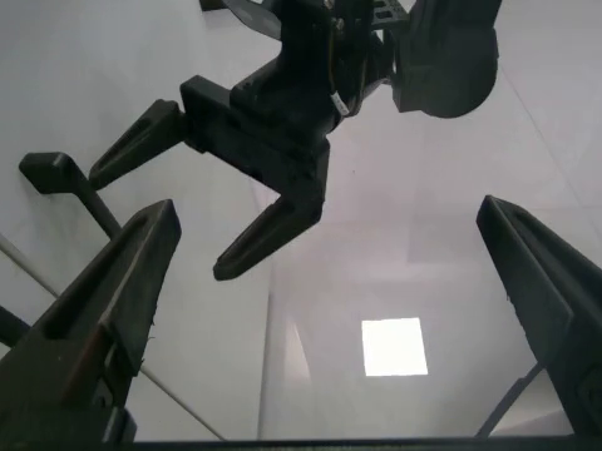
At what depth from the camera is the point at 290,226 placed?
8.34 inches

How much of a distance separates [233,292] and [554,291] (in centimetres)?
56.4

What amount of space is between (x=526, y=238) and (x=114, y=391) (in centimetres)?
10.1

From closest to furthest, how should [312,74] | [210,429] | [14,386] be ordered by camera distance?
1. [14,386]
2. [312,74]
3. [210,429]

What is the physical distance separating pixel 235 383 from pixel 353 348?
0.29m

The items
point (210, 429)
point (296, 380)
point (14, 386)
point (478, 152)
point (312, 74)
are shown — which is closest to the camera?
point (14, 386)

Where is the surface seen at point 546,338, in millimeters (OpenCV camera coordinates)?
(56, 26, 92)

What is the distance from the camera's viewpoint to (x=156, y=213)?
0.11 metres

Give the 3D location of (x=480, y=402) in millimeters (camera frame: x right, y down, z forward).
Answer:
(318, 314, 713)

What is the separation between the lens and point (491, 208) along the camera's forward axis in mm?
119

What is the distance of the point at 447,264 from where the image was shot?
0.88 metres

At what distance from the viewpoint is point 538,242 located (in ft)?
0.33

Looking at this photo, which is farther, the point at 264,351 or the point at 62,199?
the point at 264,351

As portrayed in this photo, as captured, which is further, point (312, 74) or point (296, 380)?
point (296, 380)

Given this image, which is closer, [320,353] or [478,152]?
[320,353]

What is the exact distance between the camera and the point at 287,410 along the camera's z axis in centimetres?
74.2

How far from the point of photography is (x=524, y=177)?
0.98 metres

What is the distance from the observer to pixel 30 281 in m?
0.22

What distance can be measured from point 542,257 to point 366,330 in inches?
29.19

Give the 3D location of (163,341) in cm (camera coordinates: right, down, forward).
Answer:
(-12.6, 10.7, 37.3)

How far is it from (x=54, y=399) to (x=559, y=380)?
0.327 ft

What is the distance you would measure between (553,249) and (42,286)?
9.53 inches

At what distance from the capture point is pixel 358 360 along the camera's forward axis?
0.78 metres
